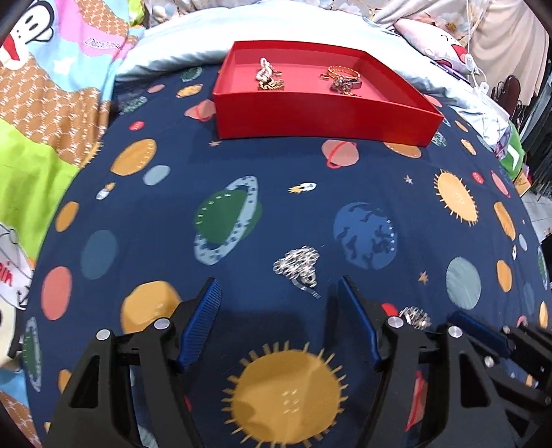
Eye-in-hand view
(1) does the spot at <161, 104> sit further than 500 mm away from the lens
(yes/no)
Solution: No
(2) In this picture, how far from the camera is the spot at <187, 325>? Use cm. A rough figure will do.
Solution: The spot at <187, 325> sits about 7 cm away.
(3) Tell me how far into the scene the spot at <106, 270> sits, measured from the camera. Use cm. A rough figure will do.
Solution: That's 12 cm.
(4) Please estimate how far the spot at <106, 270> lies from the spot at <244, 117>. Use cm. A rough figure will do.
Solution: Looks like 16 cm.
